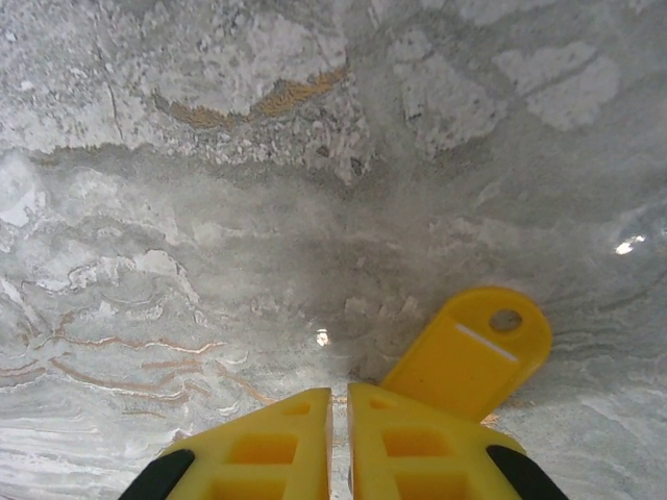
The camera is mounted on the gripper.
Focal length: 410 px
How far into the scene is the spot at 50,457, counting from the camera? approx. 169mm
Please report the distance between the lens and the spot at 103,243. approx. 103mm
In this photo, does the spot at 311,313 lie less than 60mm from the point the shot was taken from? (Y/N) N
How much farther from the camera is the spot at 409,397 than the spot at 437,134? approx. 20mm
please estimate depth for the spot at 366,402 approx. 81mm
